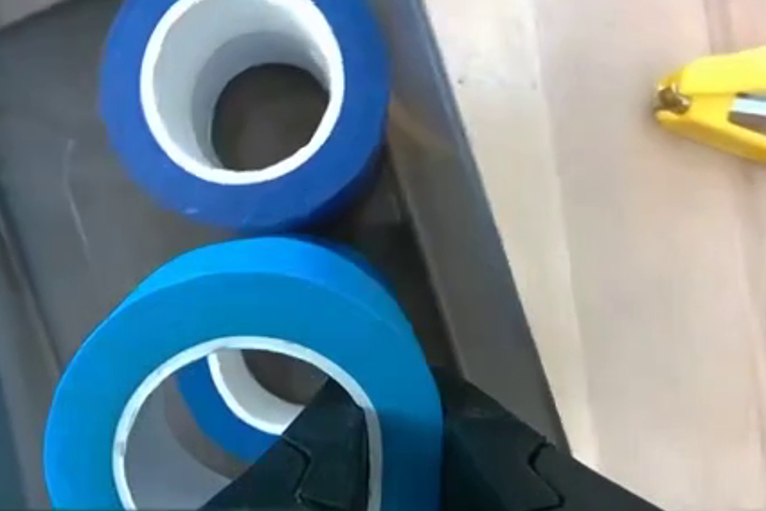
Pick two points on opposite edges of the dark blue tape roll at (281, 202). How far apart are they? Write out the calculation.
Real size ≈ 6.0 cm
Opposite edges: (101, 102), (387, 102)
Size in pixels = 387 − 101 = 286 px
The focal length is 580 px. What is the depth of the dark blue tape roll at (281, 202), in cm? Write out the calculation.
Depth = focal length × real size ÷ size in pixels = 580 × 6.0 ÷ 286 = 12.2 cm
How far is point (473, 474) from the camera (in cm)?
7.3
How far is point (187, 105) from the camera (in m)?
0.140
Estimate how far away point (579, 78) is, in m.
0.166
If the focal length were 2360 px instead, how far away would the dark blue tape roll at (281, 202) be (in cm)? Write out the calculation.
Depth = focal length × real size ÷ size in pixels = 2360 × 6.0 ÷ 286 = 49.5 cm
